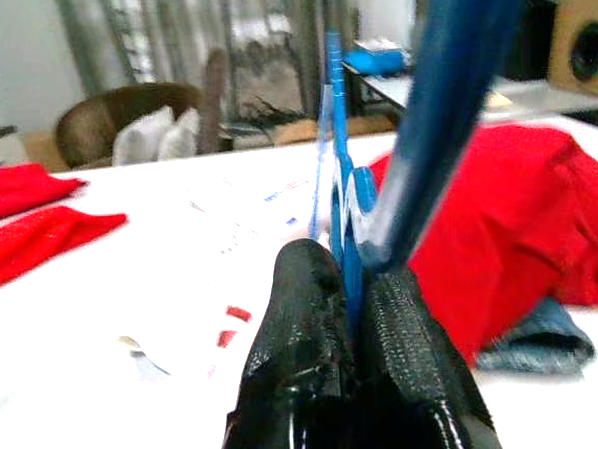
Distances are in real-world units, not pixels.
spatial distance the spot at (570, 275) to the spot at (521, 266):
4.5 cm
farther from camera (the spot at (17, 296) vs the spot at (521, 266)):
the spot at (17, 296)
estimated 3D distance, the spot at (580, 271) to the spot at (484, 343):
9.2 cm
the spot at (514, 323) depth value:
23.5 cm
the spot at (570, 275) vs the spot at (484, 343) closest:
the spot at (484, 343)
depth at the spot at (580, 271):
26.2 cm
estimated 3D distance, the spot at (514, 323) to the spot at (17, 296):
41.9 cm
